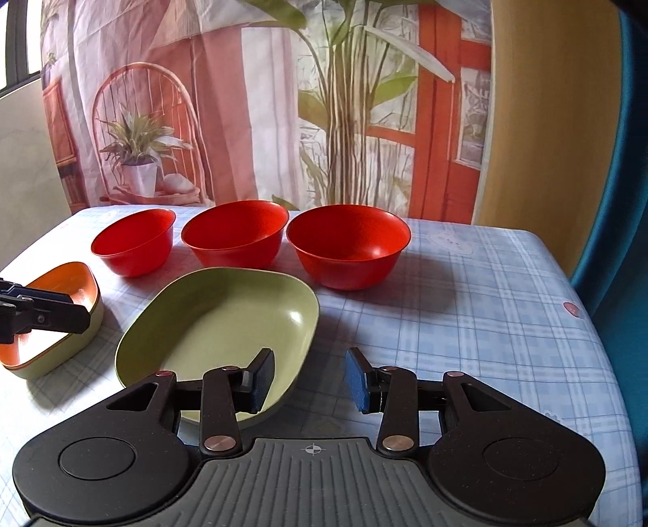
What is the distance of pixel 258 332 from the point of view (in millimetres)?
255

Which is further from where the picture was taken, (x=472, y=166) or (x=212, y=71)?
(x=212, y=71)

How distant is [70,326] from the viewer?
154mm

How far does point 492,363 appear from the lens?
21.2 centimetres

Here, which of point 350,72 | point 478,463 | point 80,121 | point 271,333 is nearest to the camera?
point 478,463

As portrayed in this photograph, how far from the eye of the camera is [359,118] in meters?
0.42

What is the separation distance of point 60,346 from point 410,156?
0.52 metres

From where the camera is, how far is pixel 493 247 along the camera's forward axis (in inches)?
14.06

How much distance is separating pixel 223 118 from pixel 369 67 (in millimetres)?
289

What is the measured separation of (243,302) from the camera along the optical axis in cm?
28.0

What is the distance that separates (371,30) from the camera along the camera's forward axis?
1.062ft

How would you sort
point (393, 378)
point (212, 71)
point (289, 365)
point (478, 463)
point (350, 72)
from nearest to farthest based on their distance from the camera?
point (478, 463) → point (393, 378) → point (289, 365) → point (350, 72) → point (212, 71)

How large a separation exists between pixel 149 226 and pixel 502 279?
0.46 metres

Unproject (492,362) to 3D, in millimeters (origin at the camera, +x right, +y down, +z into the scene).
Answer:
(151, 65, 213)

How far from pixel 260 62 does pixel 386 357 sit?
494mm

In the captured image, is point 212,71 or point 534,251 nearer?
point 534,251

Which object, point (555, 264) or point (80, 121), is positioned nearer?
point (555, 264)

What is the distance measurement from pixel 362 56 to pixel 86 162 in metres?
0.86

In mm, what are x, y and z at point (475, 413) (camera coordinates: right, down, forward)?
(42, 32, 63)

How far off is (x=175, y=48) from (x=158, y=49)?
5.3 cm

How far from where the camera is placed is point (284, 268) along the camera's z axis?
0.34 metres

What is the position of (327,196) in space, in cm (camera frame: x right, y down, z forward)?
(3.2, -16.0, 53.7)

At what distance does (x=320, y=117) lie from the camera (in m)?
0.45
